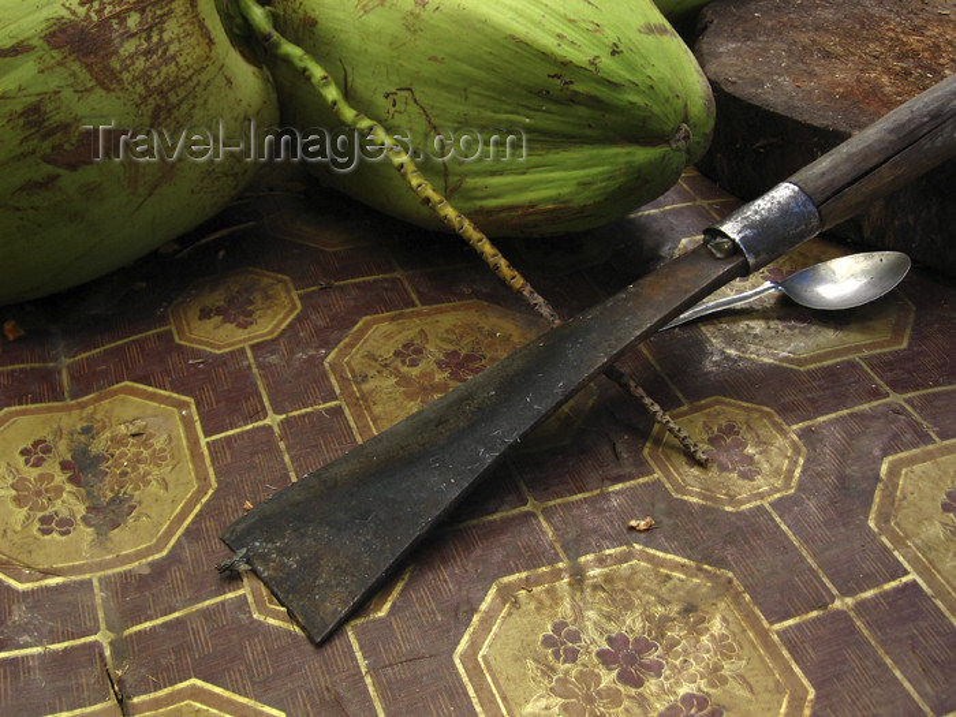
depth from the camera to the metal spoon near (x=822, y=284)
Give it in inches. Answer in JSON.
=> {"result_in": 22.9}
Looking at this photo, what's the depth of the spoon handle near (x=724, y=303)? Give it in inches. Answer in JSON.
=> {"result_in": 22.4}
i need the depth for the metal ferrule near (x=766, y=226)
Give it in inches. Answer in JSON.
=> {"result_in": 20.4}
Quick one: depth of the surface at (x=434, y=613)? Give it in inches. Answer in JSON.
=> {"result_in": 18.0}
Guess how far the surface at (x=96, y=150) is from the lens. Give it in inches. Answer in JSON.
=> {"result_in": 20.5}
